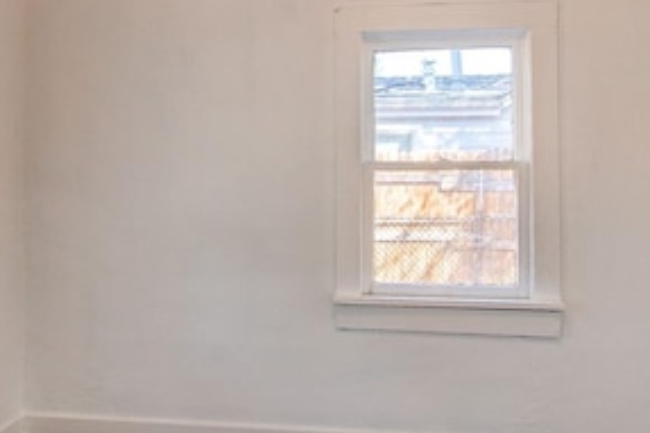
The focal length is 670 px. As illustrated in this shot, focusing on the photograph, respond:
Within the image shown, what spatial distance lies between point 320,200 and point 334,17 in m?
0.80

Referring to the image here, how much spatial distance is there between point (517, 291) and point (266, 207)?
1.12m

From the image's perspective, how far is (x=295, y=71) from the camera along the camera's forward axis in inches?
113

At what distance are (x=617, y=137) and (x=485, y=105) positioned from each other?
1.74 ft

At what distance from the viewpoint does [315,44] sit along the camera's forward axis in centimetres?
286

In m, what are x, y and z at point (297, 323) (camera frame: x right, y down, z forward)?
(-0.12, 0.45, 3.00)

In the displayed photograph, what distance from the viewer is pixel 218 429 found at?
307 cm

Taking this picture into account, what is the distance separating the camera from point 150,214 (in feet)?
9.89

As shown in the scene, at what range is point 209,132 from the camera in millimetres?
2945

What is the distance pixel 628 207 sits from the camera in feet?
9.10

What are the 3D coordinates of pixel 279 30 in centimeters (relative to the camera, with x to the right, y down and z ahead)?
(-20, -82, 287)

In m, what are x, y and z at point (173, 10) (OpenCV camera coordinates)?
(-0.68, -0.92, 2.90)

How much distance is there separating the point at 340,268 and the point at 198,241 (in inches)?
25.3

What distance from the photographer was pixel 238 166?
2.95 m

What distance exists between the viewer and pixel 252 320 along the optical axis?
9.90 feet

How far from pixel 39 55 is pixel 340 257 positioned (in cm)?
165

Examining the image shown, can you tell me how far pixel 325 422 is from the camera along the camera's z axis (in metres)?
3.03

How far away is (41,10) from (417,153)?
6.02ft
